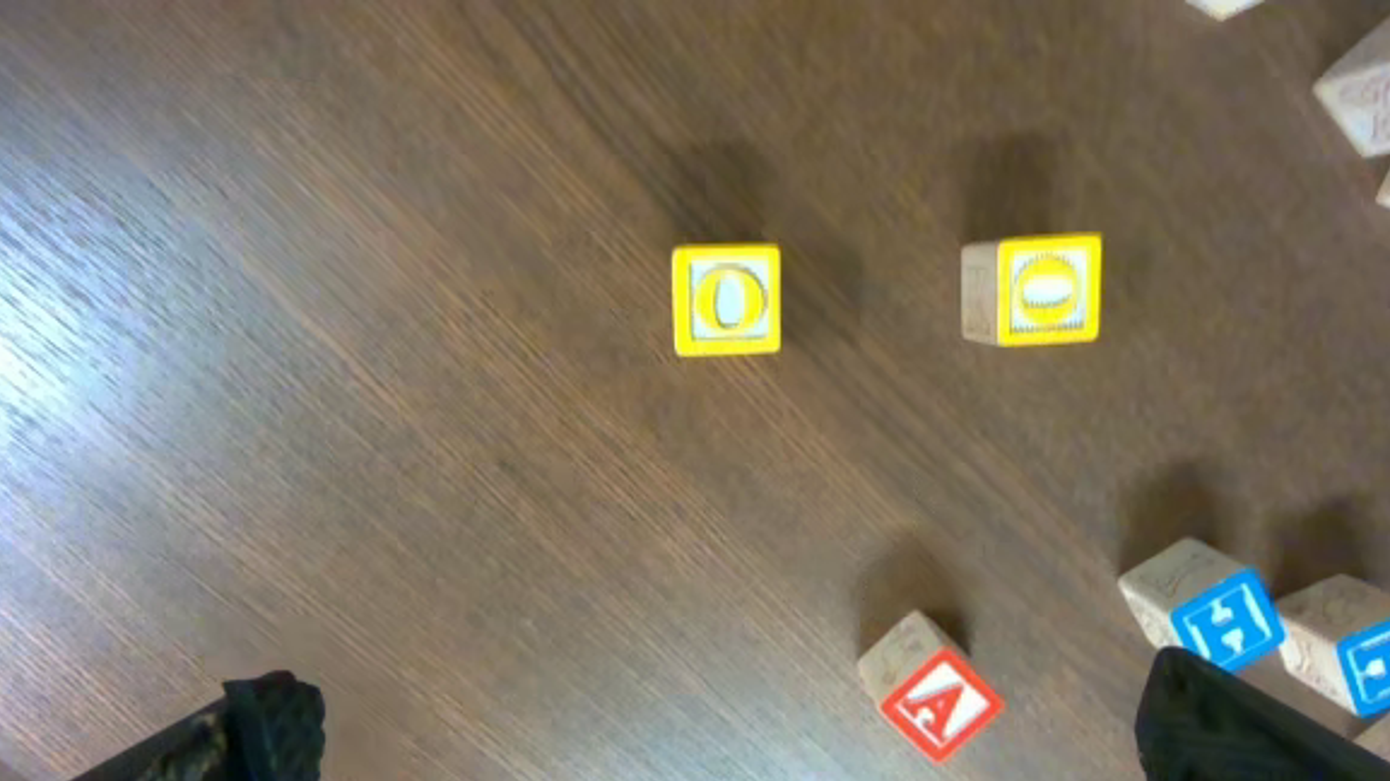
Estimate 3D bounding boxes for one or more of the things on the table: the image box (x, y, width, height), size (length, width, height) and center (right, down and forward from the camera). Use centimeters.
red letter block: [858, 612, 147, 152]; [3.5, 3.2, 3.1]; [7.7, 9.6, 25.7] cm

